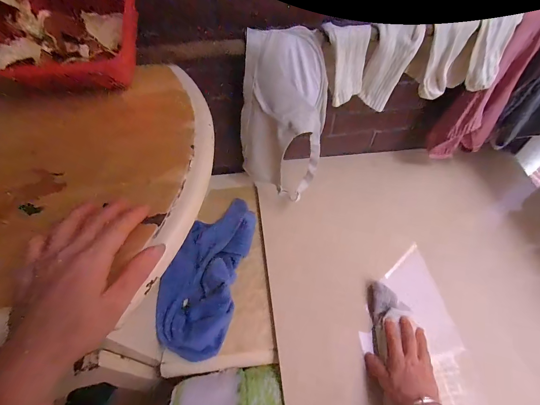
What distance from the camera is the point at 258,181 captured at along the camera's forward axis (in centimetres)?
65.2

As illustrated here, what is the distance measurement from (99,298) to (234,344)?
34.8cm

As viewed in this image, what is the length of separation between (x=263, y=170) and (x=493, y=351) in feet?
2.138

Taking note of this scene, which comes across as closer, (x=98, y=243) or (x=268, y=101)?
(x=98, y=243)

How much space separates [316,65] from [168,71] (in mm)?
233

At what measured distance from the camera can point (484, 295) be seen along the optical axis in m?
0.681

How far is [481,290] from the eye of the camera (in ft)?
2.265

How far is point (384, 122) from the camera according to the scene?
2.267ft

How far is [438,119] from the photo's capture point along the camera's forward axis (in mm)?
617

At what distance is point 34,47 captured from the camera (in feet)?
1.198

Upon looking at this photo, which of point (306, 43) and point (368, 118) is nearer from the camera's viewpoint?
point (306, 43)

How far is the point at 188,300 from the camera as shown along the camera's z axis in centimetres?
50.4

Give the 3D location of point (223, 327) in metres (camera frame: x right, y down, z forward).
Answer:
(-0.082, 0.222, 0.499)

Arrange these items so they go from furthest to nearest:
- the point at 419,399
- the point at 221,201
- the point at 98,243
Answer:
the point at 221,201, the point at 419,399, the point at 98,243

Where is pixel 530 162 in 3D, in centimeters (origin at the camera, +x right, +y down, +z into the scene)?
(75.5, -11.6, 81.2)

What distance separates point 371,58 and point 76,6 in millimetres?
449

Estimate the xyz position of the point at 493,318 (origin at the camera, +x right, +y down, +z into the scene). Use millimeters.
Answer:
(512, 265, 642)

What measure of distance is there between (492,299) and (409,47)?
1.955 ft

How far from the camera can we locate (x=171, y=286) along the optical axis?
50.5 cm

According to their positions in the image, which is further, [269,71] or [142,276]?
[269,71]

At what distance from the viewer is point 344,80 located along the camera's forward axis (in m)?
0.486

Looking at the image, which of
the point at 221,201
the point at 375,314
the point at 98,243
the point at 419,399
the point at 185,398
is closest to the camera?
the point at 98,243

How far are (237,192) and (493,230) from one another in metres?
0.739
